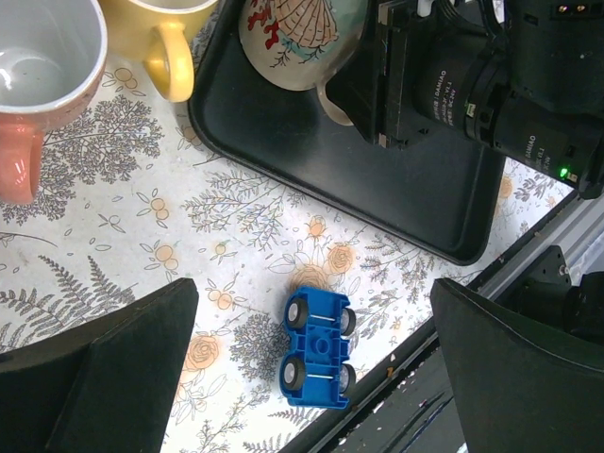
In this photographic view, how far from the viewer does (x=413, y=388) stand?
1.374 ft

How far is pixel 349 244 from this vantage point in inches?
15.23

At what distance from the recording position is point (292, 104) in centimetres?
36.1

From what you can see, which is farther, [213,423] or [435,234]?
[435,234]

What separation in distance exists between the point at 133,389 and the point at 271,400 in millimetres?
268

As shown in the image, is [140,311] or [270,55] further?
[270,55]

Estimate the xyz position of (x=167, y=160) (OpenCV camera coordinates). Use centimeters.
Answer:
(-10.1, -4.9, 31.2)

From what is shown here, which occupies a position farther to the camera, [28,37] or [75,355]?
[28,37]

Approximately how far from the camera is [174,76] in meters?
0.23

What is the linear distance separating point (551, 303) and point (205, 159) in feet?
1.34

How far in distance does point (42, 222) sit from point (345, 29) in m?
0.24

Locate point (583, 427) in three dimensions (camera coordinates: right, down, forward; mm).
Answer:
(45, 32, 62)

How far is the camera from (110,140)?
0.965 ft

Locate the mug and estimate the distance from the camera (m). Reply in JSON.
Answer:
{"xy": [297, 38], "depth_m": 0.286}

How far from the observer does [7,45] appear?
26.3 centimetres

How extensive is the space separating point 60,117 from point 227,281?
0.551ft

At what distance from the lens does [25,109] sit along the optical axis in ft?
0.61

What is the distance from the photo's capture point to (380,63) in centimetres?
23.9
